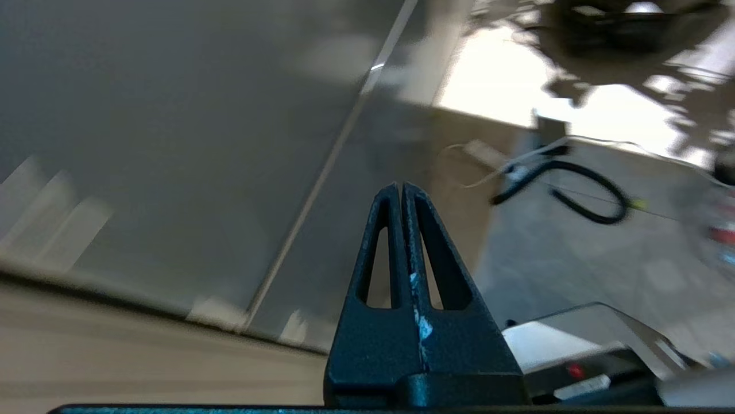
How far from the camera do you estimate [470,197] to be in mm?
1271

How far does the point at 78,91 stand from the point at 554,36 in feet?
5.659

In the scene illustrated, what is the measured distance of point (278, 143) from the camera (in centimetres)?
36.3

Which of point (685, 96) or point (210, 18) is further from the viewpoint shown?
point (685, 96)

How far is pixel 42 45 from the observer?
0.539 ft

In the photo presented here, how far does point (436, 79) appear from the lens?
4.543 ft

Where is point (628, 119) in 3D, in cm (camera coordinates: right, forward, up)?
(89.3, 128.7, 32.0)

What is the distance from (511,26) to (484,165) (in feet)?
2.349

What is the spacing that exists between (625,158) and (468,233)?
0.575 m

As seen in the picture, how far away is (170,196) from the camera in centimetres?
25.9

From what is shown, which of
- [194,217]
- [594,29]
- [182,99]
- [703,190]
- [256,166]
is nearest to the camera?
[182,99]

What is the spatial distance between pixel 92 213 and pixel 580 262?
1213mm

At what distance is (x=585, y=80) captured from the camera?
1.388 metres

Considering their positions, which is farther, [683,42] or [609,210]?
[683,42]

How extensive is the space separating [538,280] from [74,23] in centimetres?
119.9

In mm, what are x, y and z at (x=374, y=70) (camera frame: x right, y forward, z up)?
(5, 534, 203)

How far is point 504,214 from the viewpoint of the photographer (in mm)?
1234

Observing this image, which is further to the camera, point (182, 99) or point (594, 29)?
point (594, 29)

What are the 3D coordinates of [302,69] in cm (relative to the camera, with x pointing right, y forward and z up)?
(-6.6, 36.3, 13.9)

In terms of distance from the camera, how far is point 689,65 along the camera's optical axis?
133.9 centimetres

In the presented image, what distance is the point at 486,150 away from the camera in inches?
51.76

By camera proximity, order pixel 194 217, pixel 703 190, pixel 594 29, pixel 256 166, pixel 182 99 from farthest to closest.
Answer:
1. pixel 594 29
2. pixel 703 190
3. pixel 256 166
4. pixel 194 217
5. pixel 182 99

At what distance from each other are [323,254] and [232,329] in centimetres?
19.3
